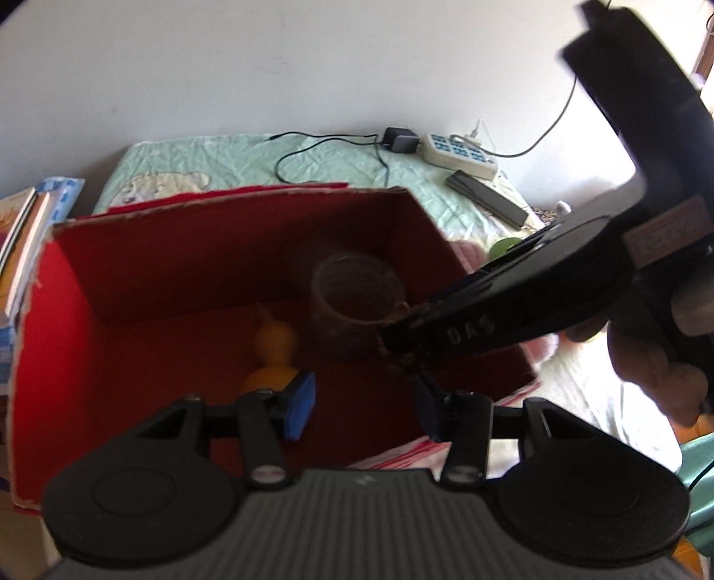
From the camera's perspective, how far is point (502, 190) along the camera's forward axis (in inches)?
23.97

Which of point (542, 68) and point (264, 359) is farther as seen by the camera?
point (542, 68)

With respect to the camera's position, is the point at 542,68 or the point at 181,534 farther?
the point at 542,68

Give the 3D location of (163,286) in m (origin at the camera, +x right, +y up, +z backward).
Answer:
(-0.177, 0.008, -0.250)

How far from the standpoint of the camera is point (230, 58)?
417 mm

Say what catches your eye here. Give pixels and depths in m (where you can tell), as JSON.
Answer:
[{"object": "power strip", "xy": [460, 154], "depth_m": 0.596}, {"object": "dark flat case", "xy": [487, 199], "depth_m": 0.547}, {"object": "yellow gourd-shaped toy", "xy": [275, 353], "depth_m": 0.250}, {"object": "red cardboard box", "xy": [54, 339]}]

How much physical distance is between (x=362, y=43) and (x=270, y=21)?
167 mm

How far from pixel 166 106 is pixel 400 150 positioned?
449 millimetres

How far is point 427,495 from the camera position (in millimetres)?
54

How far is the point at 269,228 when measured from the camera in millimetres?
251

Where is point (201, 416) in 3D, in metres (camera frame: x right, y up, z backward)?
(-0.047, -0.034, -0.081)

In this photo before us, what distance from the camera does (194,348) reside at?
267 millimetres

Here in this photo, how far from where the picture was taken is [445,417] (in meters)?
0.097

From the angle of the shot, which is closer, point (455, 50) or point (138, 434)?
point (138, 434)

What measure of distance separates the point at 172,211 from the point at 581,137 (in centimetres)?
100.5

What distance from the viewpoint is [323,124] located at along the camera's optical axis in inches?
22.67

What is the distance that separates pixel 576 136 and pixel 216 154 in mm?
908

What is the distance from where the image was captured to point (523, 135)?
0.706m
